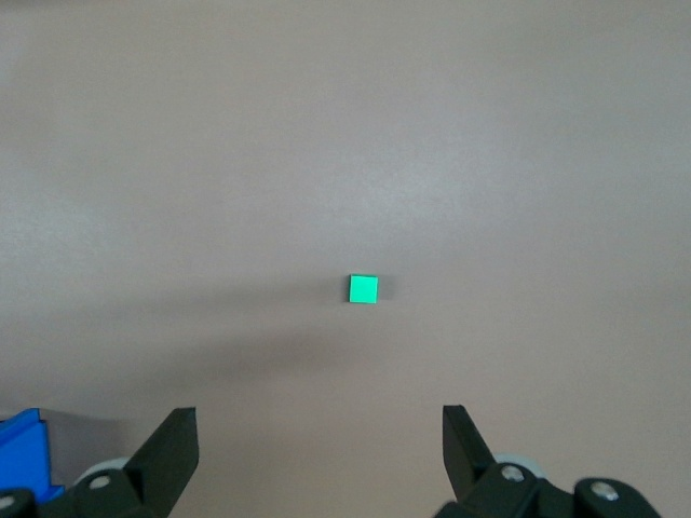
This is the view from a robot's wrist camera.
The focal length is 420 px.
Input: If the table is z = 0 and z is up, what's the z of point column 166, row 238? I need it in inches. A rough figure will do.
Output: Around 0 in
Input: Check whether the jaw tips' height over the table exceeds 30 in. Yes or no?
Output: No
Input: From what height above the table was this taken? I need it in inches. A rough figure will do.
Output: Around 23 in
